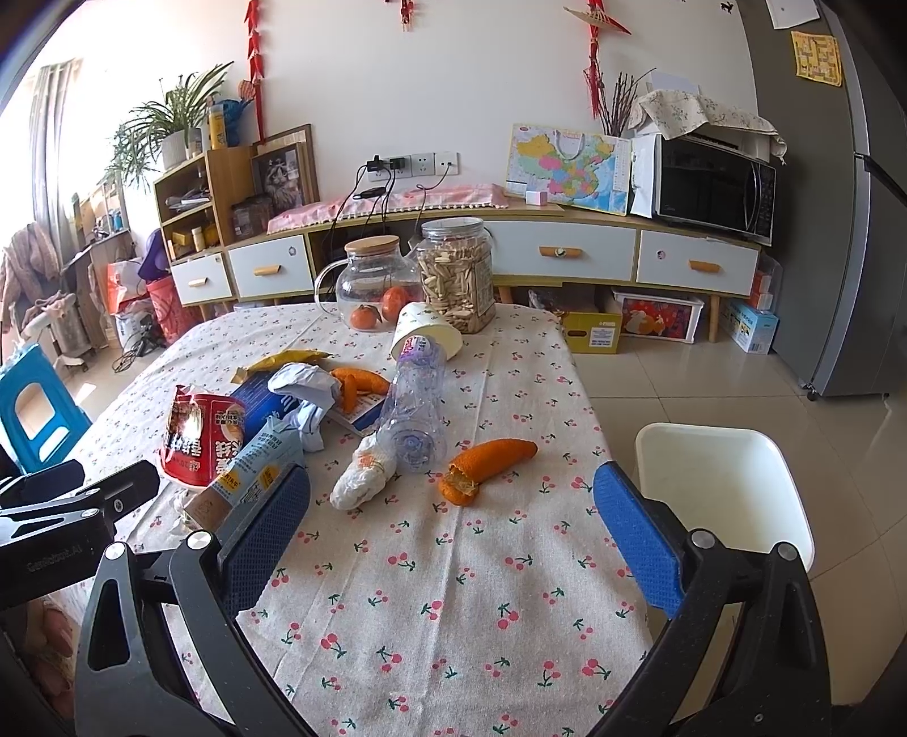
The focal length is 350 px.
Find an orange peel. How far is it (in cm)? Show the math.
Location: (482, 462)
Edge pixels: (471, 446), (494, 477)
Size in the image = sqrt((494 - 471)^2 + (477 - 446)^2) = 39 px
True size: about 3.0 cm
Depth = focal length * true size / size in the image = 350 * 3.0 / 39 = 26.9 cm
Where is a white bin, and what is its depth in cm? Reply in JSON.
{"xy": [720, 499], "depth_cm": 37.9}
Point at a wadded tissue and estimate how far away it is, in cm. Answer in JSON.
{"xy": [363, 479], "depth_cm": 24.1}
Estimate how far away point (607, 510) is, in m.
0.10
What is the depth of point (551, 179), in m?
1.00
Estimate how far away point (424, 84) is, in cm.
92.6
